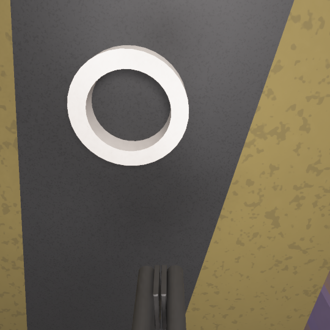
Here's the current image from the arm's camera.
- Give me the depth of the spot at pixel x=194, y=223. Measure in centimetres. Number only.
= 35.4
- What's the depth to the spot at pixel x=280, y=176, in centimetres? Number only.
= 32.3
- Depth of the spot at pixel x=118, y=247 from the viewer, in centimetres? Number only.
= 37.2
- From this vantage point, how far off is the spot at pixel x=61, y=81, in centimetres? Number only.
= 27.4
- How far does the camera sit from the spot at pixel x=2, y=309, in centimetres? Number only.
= 42.9
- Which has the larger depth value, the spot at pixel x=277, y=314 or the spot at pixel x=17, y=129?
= spot at pixel x=277, y=314
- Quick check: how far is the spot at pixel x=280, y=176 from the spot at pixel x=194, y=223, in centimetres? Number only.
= 11.4
